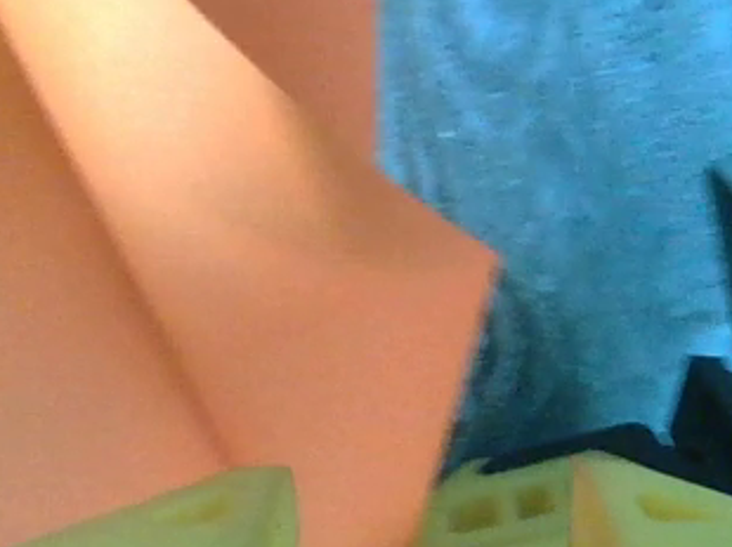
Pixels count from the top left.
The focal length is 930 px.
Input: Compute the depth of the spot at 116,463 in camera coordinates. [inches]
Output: 6in
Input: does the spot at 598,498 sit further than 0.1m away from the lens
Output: no
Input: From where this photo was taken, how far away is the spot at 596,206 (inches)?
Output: 8in
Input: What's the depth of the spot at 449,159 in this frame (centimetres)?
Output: 17cm
